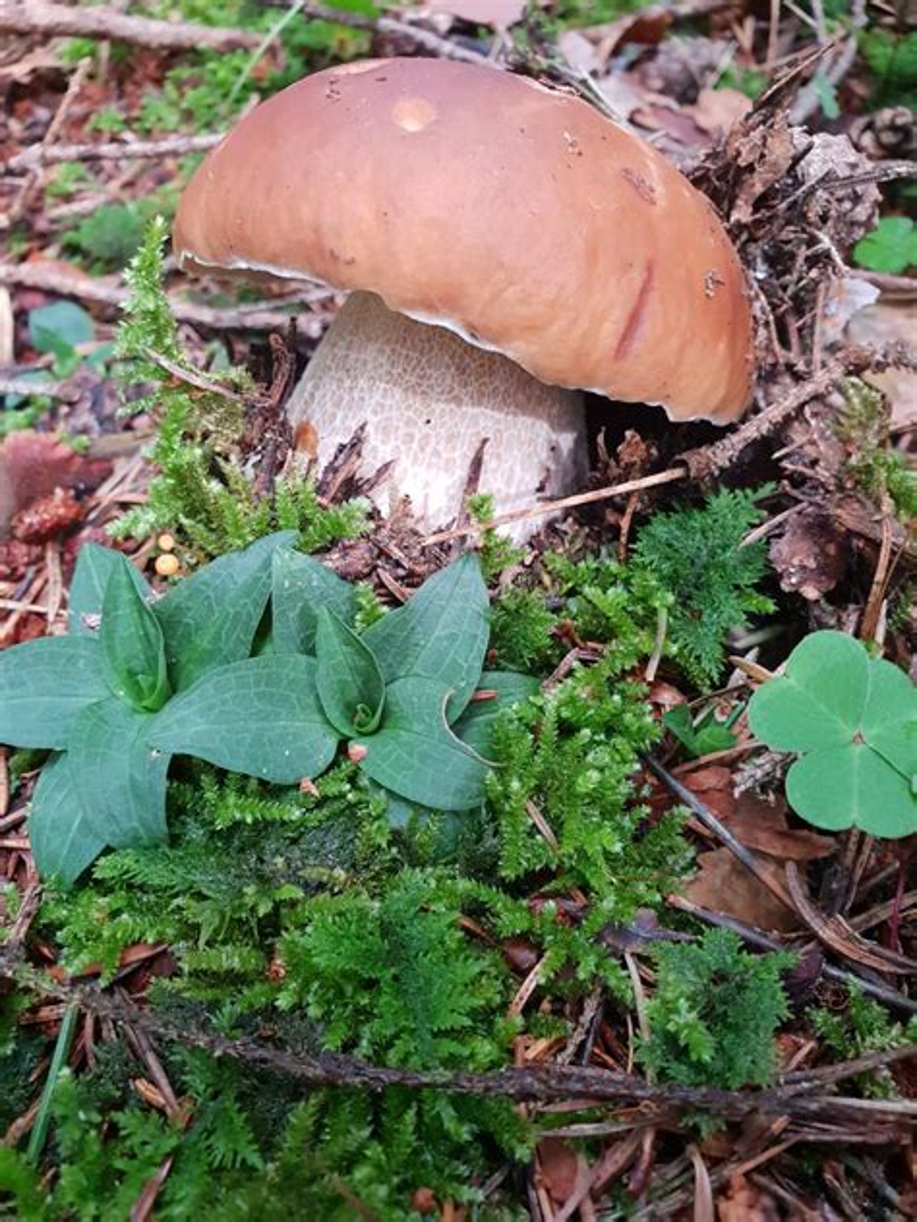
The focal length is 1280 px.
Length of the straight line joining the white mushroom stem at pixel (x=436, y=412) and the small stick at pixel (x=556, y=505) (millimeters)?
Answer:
32 mm
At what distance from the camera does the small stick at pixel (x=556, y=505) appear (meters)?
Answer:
0.274 m
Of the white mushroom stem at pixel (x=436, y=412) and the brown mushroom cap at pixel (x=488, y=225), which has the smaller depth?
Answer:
The brown mushroom cap
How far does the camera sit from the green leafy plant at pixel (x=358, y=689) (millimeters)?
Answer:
233 mm
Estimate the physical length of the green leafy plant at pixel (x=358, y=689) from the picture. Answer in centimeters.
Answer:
6.8 cm
